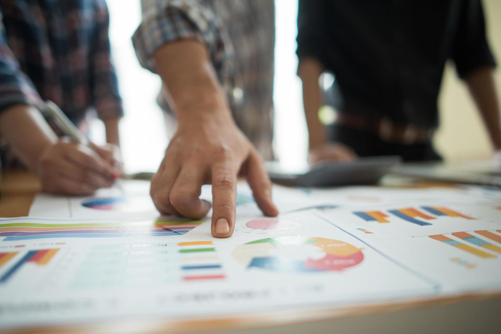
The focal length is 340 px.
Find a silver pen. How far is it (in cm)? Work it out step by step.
Position in the image: (71, 130)
Edges: (45, 101), (123, 193)
Span in pixels = sqrt((123 - 45)**2 + (193 - 101)**2) = 121 px
Actual span ~ 12.5 cm
Distance = focal length * actual span / span in pixels = 340 * 12.5 / 121 = 35.1 cm
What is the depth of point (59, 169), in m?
0.333
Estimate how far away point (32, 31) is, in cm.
48.5
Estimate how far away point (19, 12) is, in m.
0.470
